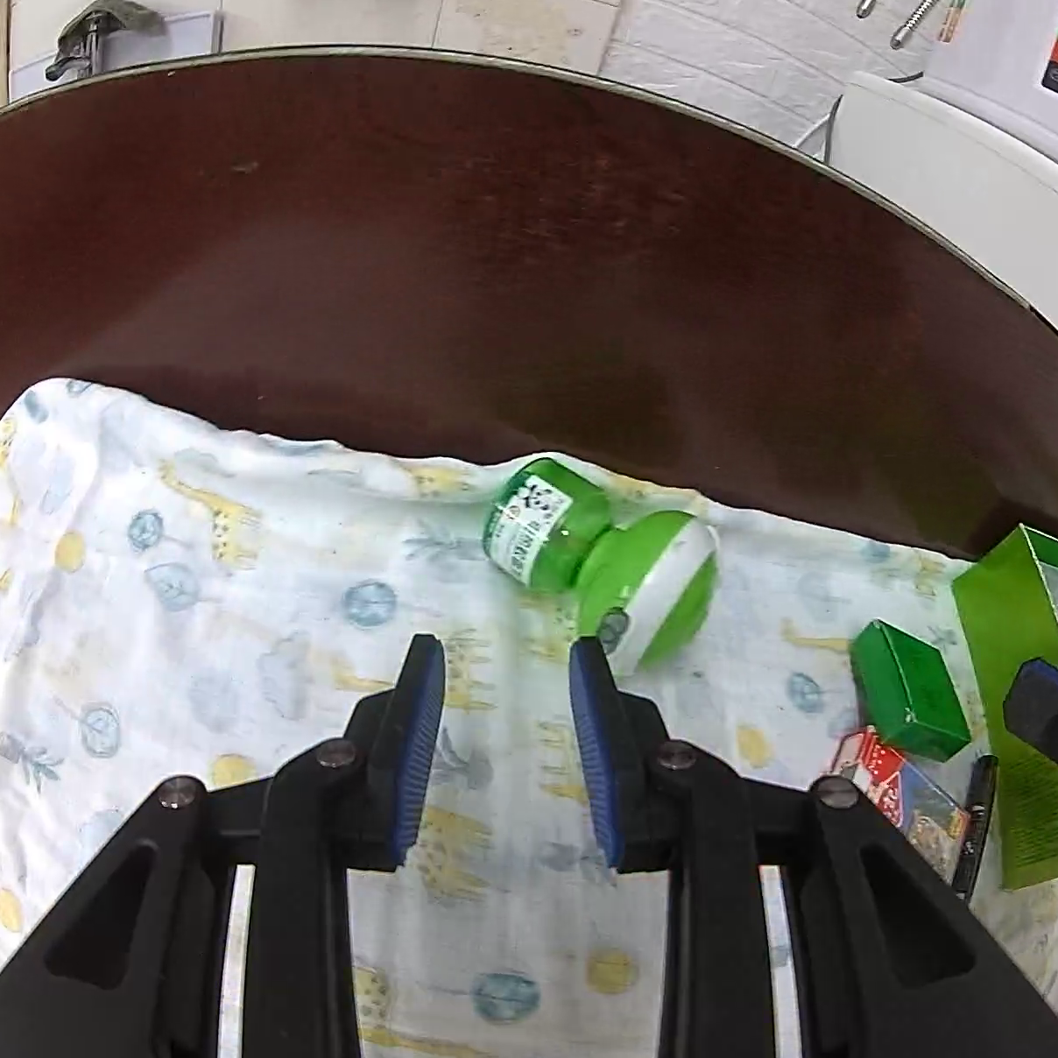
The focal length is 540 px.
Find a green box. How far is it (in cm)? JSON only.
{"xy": [909, 689], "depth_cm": 17.0}
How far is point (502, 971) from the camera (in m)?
0.119
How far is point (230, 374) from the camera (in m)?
0.180
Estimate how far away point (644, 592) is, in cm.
15.0
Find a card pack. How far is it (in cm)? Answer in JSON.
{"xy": [898, 785], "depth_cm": 15.8}
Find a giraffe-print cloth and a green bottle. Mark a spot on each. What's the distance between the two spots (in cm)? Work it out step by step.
Giraffe-print cloth: pixel (160, 602), depth ≈ 16.9 cm
Green bottle: pixel (556, 540), depth ≈ 17.5 cm
Difference in the image plane ≈ 14.9 cm
Depth difference = 17.5 - 16.9 = 0.6 cm
Straight-line distance = sqrt(difference in the image plane^2 + depth difference^2) = sqrt(14.9^2 + 0.6^2) = 14.9 cm
